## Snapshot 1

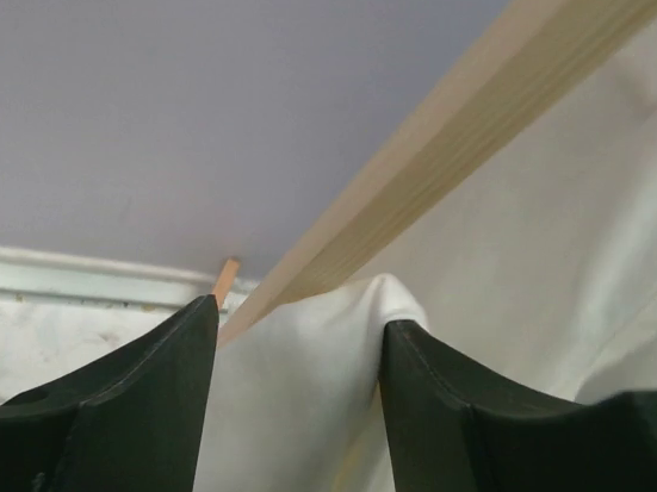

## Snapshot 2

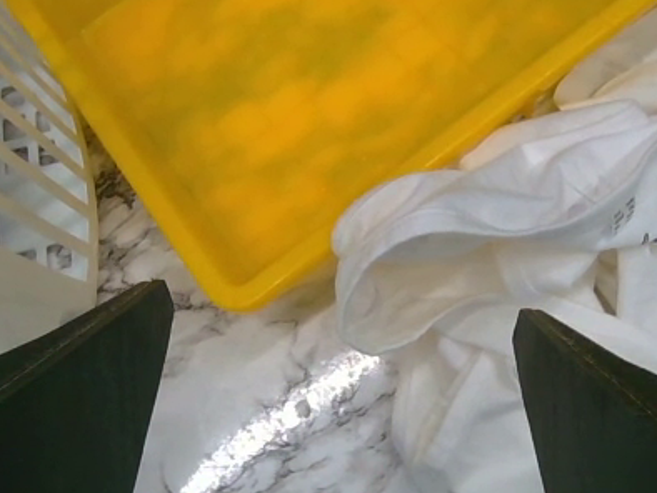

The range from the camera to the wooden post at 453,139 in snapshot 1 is ten centimetres.
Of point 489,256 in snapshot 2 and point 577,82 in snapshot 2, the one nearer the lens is point 489,256 in snapshot 2.
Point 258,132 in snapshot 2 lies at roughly thirty-eight centimetres from the camera.
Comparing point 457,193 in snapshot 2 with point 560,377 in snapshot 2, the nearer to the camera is point 560,377 in snapshot 2.
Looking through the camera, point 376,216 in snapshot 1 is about eleven centimetres away.
